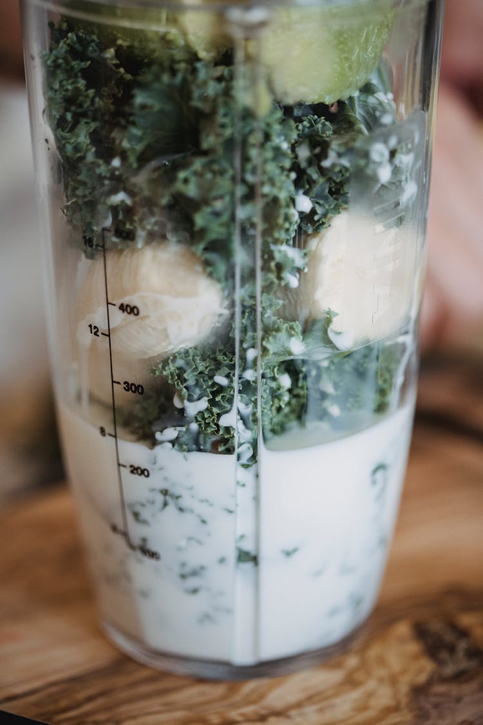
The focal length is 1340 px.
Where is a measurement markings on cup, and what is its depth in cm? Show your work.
Position in the image: (133, 390)
Endpoints: (104, 227), (136, 550)
Size in pixels = √((136 - 104)² + (550 - 227)²) = 325 px
True size ≈ 7.6 cm
Depth = focal length × true size / size in pixels = 1340 × 7.6 / 325 = 31.3 cm
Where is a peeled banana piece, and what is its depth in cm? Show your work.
Position in the image: (140, 312)
Endpoints: (81, 371), (198, 258)
Size in pixels = √((198 - 81)² + (371 - 258)²) = 163 px
True size ≈ 3.6 cm
Depth = focal length × true size / size in pixels = 1340 × 3.6 / 163 = 29.6 cm
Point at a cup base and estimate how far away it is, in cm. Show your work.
Position in the image: (225, 667)
Endpoints: (107, 637), (346, 649)
Size in pixels = √((346 - 107)² + (649 - 637)²) = 239 px
True size ≈ 6.1 cm
Depth = focal length × true size / size in pixels = 1340 × 6.1 / 239 = 34.2 cm
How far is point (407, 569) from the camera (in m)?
0.378
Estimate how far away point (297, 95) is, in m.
0.279
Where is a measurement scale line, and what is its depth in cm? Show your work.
Position in the image: (113, 398)
Endpoints: (102, 231), (128, 544)
Size in pixels = √((128 - 102)² + (544 - 231)²) = 314 px
True size ≈ 7.5 cm
Depth = focal length × true size / size in pixels = 1340 × 7.5 / 314 = 32.0 cm
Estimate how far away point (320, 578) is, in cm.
33.0
